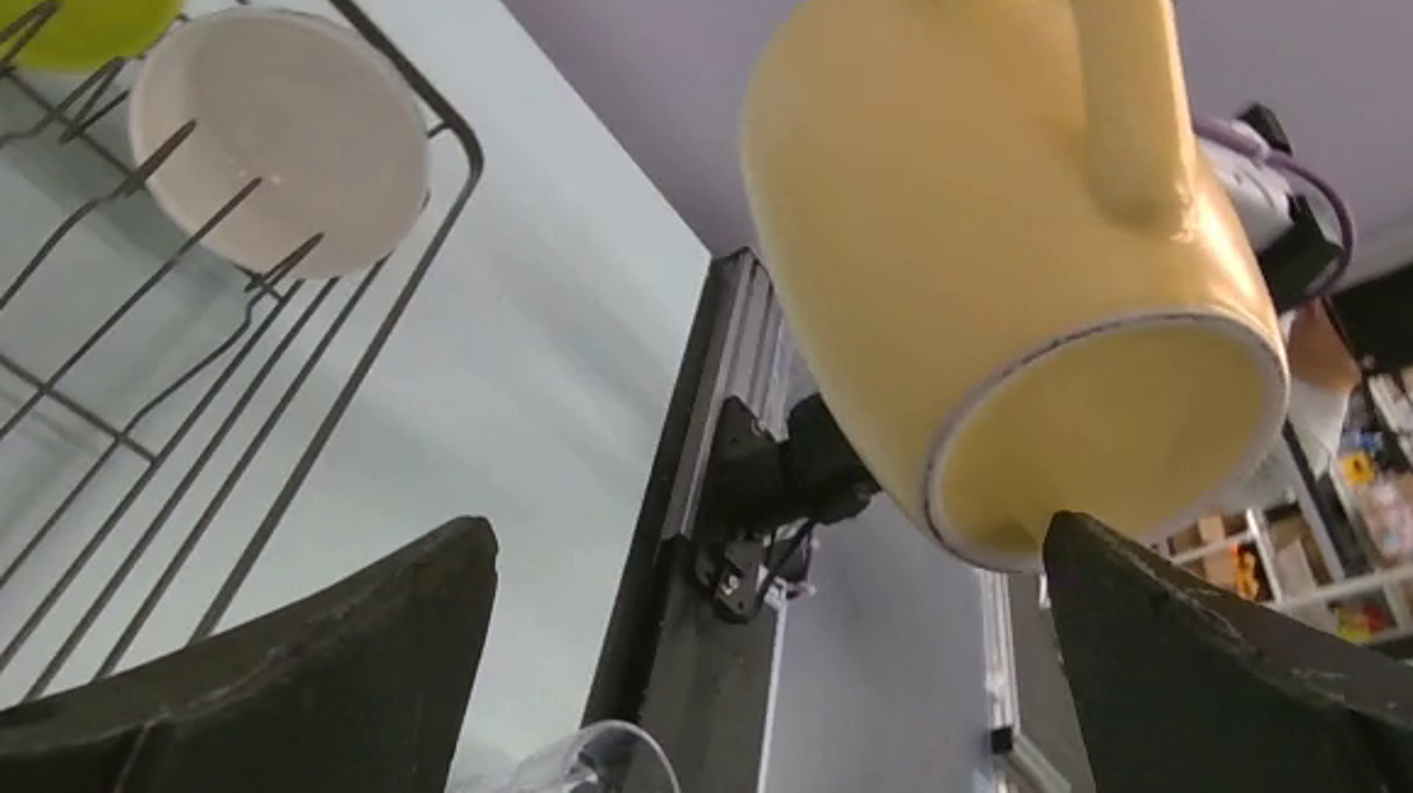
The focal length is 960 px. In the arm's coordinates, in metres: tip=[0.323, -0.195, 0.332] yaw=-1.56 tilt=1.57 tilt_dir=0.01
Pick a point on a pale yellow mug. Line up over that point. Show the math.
Pale yellow mug: at (1009, 259)
Going straight down, the gripper lands at: (765, 533)
Gap right in the picture ≈ -0.015 m (measured parallel to the ground, though from here the point appears right of the landing spot)
Gap up in the picture ≈ 0.014 m
Picture right, in the arm's axes = (cos(yaw), sin(yaw)) = (cos(-1.56), sin(-1.56)) = (0.011, -1.000)
Picture up, in the arm's axes = (-sin(yaw), cos(yaw)) = (1.000, 0.011)
Move = gap right * picture right + gap up * picture up = -0.015 * (0.011, -1.000) + 0.014 * (1.000, 0.011) = (0.014, 0.015) m
Goal = tip + move = (0.323, -0.195) + (0.014, 0.015) = (0.337, -0.180) m
Distance to move = sqrt(0.014^2 + 0.015^2) = 0.021 m
Lined up before the move (within 0.02 m)? 0.021 >= 0.02, so no
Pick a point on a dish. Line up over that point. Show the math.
Dish: at (306, 113)
Going straight down, the gripper lands at: (765, 533)
Gap right in the picture ≈ -0.035 m
Gap up in the picture ≈ 0.285 m
Picture right, in the arm's axes = (cos(yaw), sin(yaw)) = (cos(-1.56), sin(-1.56)) = (0.011, -1.000)
Picture up, in the arm's axes = (-sin(yaw), cos(yaw)) = (1.000, 0.011)
Move = gap right * picture right + gap up * picture up = -0.035 * (0.011, -1.000) + 0.285 * (1.000, 0.011) = (0.285, 0.038) m
Goal = tip + move = (0.323, -0.195) + (0.285, 0.038) = (0.608, -0.157) m
Distance to move = sqrt(0.285^2 + 0.038^2) = 0.288 m
Lined up before the move (within 0.02 m)? 0.288 >= 0.02, so no
